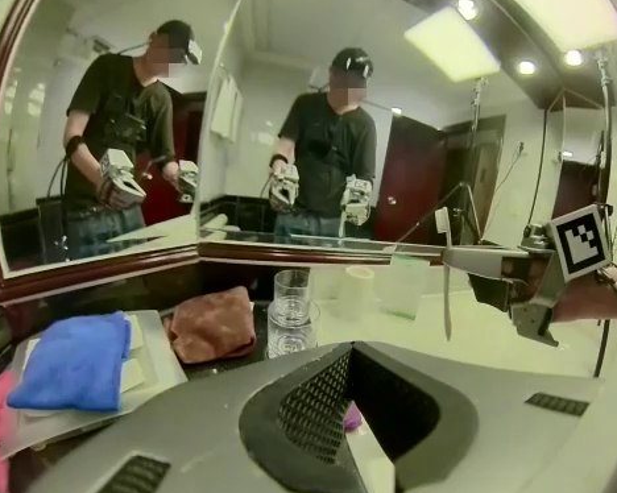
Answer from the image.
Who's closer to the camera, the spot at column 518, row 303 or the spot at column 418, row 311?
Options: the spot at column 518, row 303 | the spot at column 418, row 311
the spot at column 518, row 303
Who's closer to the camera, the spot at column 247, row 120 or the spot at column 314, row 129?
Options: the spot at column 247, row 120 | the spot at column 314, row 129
the spot at column 314, row 129
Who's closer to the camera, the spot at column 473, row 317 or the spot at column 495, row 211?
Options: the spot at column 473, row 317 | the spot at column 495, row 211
the spot at column 473, row 317
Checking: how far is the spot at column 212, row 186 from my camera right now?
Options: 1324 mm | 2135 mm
1324 mm
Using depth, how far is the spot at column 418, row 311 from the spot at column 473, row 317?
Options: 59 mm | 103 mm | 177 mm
177 mm
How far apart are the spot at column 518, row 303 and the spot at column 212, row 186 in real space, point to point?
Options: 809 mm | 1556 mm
1556 mm
